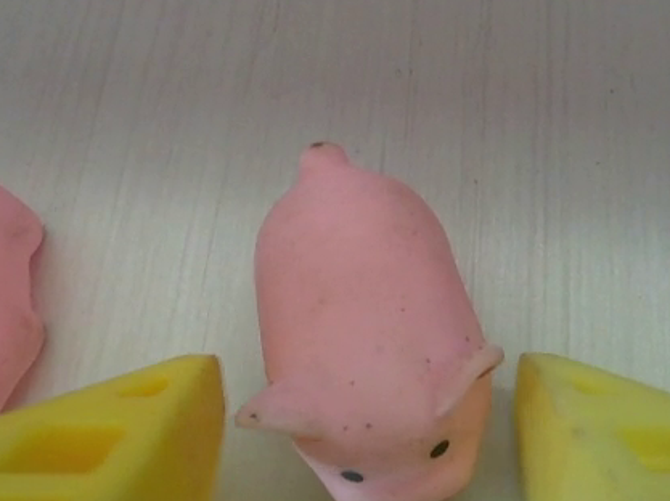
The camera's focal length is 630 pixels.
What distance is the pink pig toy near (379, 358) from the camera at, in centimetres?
Depth: 7.7 cm.
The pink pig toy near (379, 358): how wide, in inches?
Around 1.3 in across.
